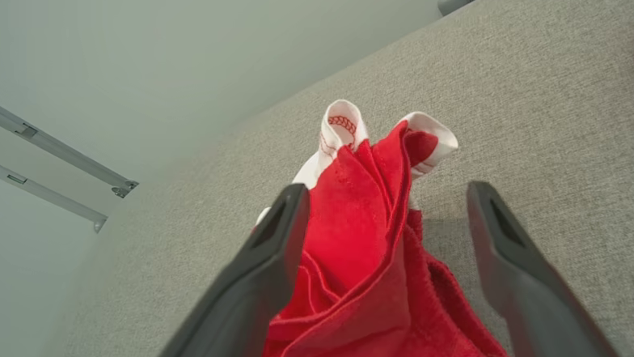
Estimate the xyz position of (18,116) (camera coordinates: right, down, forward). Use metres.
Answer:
(-0.636, -0.133, 0.915)

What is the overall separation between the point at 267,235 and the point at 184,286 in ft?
0.964

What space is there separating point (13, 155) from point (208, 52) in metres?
0.524

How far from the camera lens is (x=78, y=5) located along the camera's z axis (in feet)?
2.230

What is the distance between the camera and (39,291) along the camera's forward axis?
874 millimetres

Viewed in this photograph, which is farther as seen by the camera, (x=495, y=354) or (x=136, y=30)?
(x=136, y=30)

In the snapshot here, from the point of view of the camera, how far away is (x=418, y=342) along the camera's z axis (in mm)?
158

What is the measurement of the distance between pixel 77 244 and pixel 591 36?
1045 mm

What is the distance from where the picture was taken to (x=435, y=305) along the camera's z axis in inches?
6.10

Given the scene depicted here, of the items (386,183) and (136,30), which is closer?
(386,183)

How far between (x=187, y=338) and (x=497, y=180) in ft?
0.592

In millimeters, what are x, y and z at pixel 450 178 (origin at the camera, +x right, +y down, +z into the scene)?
(79, 0, 225)

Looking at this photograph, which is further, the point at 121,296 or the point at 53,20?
the point at 53,20

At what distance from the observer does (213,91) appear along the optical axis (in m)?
0.789

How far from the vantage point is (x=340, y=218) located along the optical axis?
161 millimetres

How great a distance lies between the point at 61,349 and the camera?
1.563ft

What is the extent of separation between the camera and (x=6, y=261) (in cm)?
84.8

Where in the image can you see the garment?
(373, 310)
